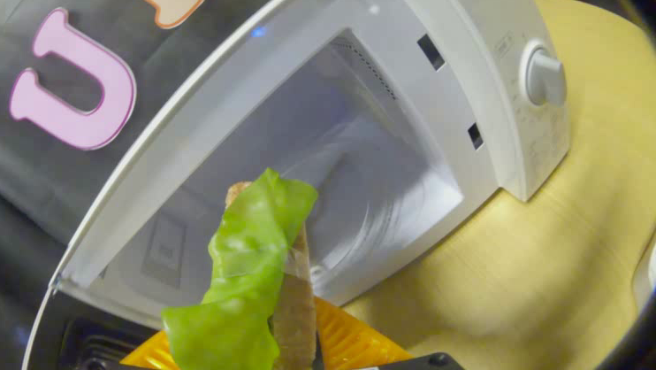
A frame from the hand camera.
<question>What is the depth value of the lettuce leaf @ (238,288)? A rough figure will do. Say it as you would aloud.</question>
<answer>eight centimetres</answer>
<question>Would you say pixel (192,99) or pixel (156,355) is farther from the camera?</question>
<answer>pixel (192,99)</answer>
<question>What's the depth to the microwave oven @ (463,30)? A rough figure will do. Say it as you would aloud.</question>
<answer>eleven centimetres</answer>
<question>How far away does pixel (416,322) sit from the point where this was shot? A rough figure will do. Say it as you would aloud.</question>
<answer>twenty-three centimetres</answer>
